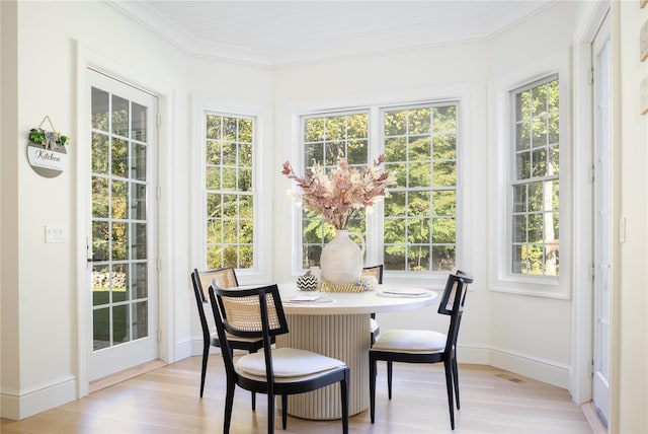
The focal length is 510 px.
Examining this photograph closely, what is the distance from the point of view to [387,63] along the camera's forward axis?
486cm

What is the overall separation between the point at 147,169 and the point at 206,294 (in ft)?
4.40

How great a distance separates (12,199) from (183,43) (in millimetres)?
2271

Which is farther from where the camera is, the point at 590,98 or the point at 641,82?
the point at 590,98

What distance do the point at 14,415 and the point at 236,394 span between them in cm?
135

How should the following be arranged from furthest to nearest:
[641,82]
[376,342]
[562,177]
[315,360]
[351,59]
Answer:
[351,59]
[562,177]
[376,342]
[315,360]
[641,82]

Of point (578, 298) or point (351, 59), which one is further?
point (351, 59)

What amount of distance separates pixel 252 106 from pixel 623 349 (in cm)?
395

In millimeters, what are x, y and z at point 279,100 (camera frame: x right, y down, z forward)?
(-460, -1210, 5281)

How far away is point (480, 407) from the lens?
3.28 metres

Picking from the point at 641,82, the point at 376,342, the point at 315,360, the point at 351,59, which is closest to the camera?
the point at 641,82

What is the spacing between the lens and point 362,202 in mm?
3258

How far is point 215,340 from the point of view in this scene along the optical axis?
3.43 metres

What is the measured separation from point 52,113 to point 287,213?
2.44 m

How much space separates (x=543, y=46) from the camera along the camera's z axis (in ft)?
13.0

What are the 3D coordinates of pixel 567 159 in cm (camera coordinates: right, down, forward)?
(180, -42, 374)

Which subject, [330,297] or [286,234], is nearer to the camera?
[330,297]

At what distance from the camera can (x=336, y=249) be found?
10.9 feet

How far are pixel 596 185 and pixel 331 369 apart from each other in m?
2.17

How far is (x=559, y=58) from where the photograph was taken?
3795 millimetres

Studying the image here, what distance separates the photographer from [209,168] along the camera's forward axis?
16.5 feet

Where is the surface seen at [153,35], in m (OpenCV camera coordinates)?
(-1.47, -1.56, 4.37)

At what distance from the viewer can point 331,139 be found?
17.0 feet
